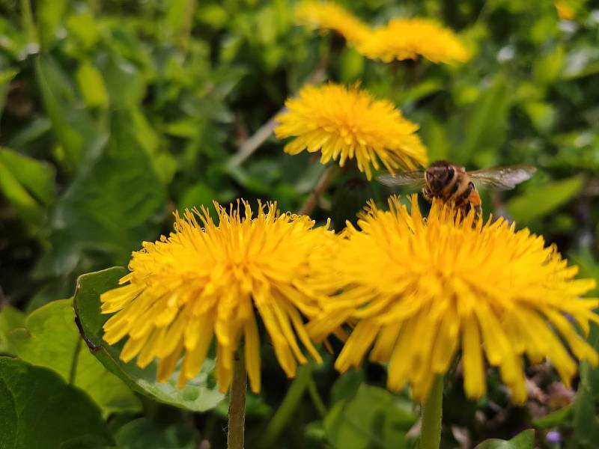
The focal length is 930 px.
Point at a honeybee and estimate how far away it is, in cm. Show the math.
Pixel: (460, 182)
Endpoints: (382, 183), (531, 176)
Apparent size = sqrt((531 - 382)^2 + (183 - 176)^2) = 149 px
Actual size ≈ 2.2 cm
Distance from the camera = focal length * actual size / apparent size = 930 * 2.2 / 149 = 13.7 cm
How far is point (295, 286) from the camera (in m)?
0.114
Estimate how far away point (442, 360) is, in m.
0.103
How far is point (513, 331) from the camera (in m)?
0.105
